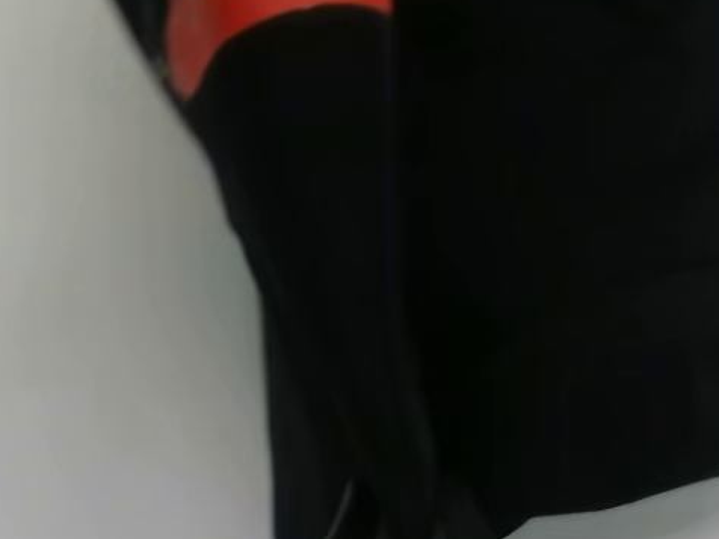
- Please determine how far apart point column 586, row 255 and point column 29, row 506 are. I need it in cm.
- That's roughly 17.6 cm.
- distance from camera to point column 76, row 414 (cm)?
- It's roughly 26.3 cm from the lens.
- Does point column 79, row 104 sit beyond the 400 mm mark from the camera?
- no
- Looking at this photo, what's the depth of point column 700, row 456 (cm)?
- I'd estimate 27.0 cm.
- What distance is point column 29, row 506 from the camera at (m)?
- It's 0.263 m away.
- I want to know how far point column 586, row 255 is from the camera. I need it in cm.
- It's about 26.7 cm away.
